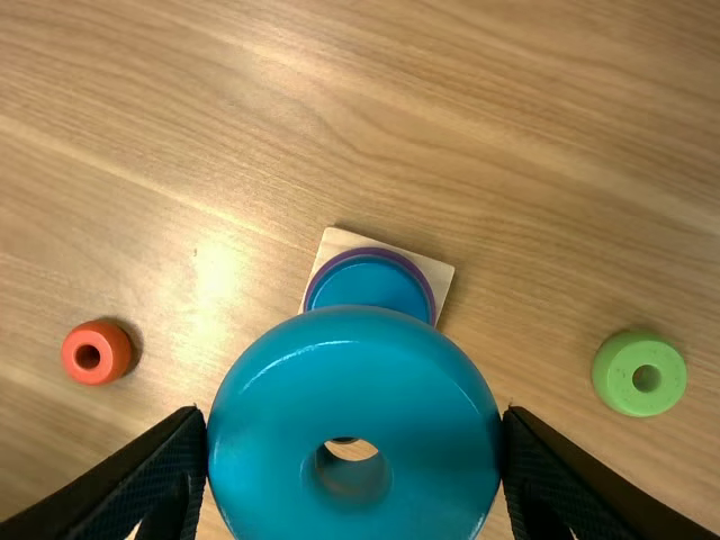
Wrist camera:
viewer distance to point (255, 507):
0.09 metres
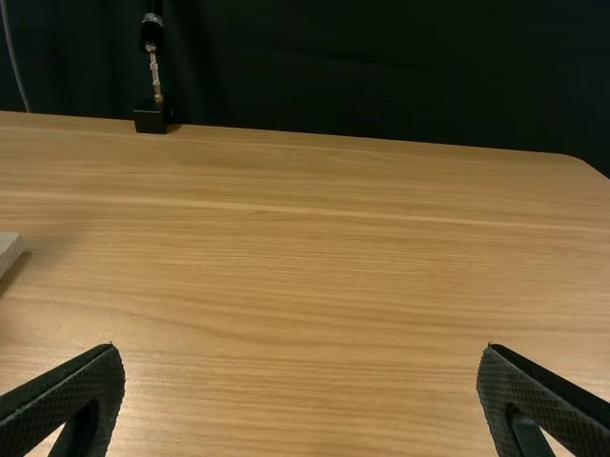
viewer distance to point (71, 246):
0.34 metres
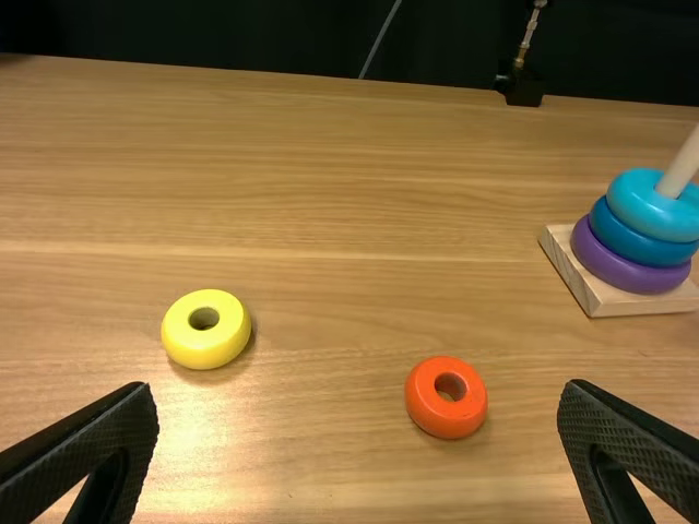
viewer distance to point (85, 215):
0.32 metres
